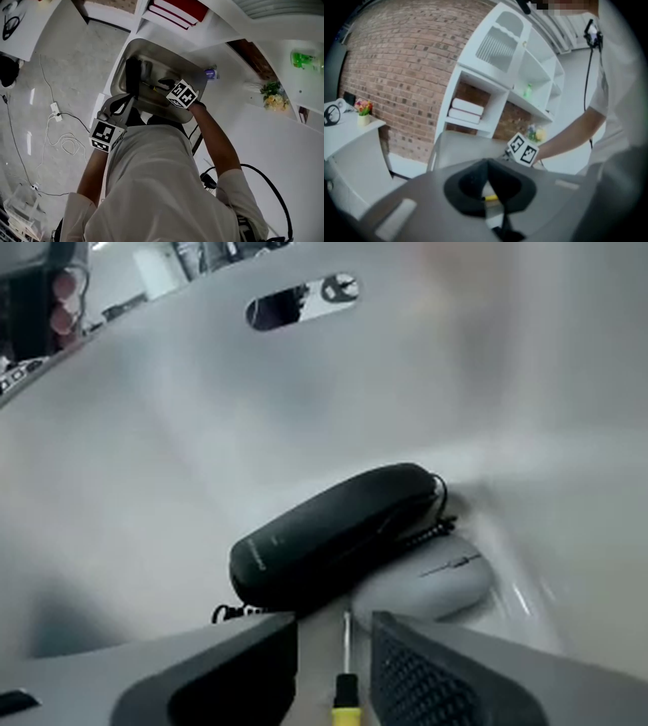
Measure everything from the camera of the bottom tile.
Give your best guess for how wide the black oblong case near (333, 530) is. It's about 3.0 in across.
How long is the black oblong case near (333, 530) please? It's 7.5 in long.
